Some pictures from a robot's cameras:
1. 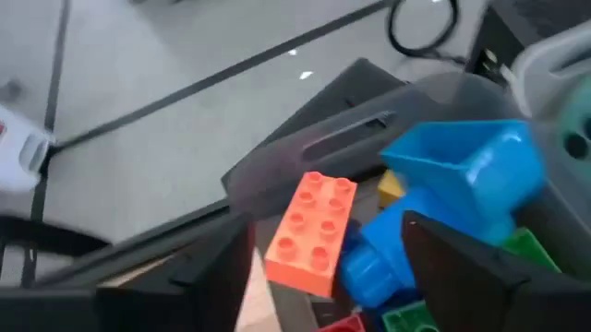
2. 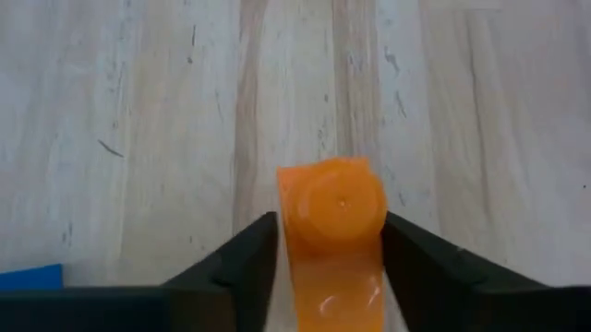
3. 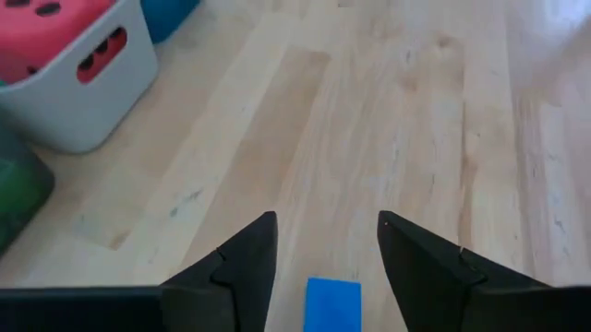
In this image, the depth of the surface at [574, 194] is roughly 0.25 m.
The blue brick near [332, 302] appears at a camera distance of 0.17 m.
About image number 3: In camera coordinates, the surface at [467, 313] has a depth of 0.06 m.
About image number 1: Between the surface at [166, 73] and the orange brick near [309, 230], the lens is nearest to the orange brick near [309, 230].
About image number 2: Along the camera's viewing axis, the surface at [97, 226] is 0.13 m out.
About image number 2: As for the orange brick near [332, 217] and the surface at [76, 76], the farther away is the surface at [76, 76].
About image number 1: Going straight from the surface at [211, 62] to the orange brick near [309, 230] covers 1.66 m.
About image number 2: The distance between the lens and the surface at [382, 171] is 0.14 m.
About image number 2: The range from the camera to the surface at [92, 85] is 0.14 m.
